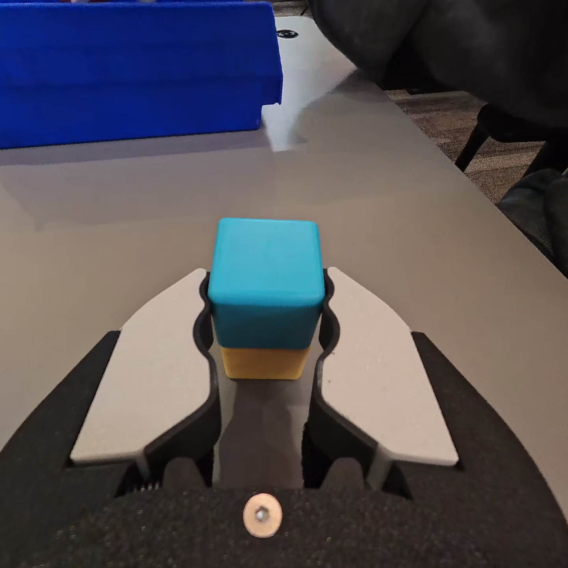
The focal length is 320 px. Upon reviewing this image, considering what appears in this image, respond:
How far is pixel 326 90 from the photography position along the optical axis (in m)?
0.392

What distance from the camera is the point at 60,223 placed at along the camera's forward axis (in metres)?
0.231

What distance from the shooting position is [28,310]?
7.37 inches

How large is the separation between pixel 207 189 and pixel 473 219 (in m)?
0.222

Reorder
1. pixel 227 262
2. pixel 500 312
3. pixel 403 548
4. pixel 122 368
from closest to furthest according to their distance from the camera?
pixel 403 548, pixel 122 368, pixel 227 262, pixel 500 312

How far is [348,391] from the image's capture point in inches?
2.91

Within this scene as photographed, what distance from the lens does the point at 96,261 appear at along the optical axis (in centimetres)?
21.4

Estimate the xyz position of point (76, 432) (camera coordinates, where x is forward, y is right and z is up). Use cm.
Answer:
(6.1, -4.3, -3.0)

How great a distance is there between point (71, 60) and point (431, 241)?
305 millimetres

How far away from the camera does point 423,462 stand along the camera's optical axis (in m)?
0.061

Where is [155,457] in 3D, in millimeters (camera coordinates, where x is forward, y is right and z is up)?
(60, -26, -34)

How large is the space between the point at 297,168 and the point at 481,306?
18.7 centimetres

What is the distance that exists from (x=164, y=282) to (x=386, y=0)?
31.6cm

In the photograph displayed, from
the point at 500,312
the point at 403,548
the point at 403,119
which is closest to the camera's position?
the point at 403,548

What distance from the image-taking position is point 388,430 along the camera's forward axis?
0.066 metres

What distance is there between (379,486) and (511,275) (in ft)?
0.753

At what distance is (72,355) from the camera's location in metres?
0.173

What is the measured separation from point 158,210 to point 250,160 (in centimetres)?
10.1

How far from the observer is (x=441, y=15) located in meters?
0.301

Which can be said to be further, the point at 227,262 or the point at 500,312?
the point at 500,312

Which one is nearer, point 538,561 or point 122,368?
point 538,561

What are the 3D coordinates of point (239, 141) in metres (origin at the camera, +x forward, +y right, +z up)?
(0.315, -0.045, 0.140)

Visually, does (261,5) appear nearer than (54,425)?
No
